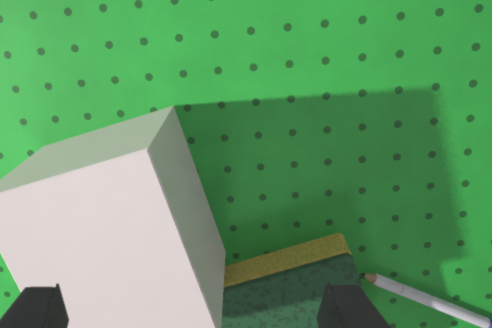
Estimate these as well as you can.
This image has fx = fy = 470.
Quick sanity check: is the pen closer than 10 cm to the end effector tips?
No.
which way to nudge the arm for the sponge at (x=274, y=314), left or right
Right.
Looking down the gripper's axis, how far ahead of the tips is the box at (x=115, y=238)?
Around 7.8 cm.
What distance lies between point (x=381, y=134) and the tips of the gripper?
Around 20.0 cm.
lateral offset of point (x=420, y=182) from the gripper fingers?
13.7 cm right.
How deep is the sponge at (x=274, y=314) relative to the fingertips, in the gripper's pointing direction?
Around 9.5 cm.
